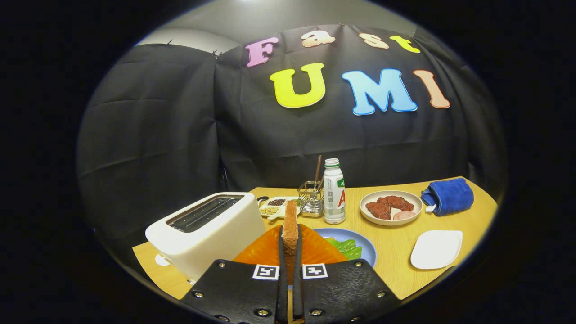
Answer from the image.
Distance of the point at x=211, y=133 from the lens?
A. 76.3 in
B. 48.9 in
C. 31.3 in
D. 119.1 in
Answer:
C
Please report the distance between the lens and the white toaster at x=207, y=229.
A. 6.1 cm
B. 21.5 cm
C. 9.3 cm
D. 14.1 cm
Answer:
D
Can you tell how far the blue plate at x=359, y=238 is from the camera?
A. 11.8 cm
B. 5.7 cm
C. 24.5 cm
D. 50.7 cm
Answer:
C
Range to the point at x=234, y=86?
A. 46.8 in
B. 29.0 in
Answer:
B
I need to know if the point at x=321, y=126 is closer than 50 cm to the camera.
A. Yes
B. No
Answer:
B
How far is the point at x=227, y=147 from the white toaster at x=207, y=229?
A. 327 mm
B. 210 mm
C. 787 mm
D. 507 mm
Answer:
C
